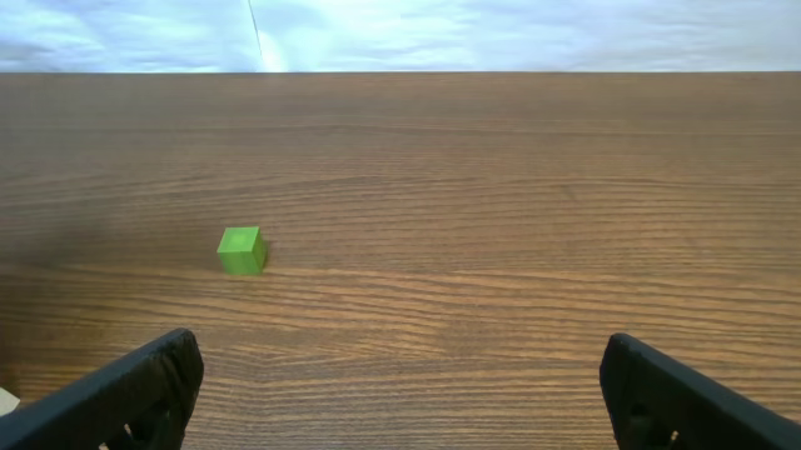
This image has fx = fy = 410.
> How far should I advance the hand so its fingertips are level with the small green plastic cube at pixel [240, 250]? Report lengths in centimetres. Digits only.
18.8
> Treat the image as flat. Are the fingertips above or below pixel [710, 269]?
below
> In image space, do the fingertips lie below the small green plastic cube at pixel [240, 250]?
yes
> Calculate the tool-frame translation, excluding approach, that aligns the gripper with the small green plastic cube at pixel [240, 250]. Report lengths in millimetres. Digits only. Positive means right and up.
(-122, -86)
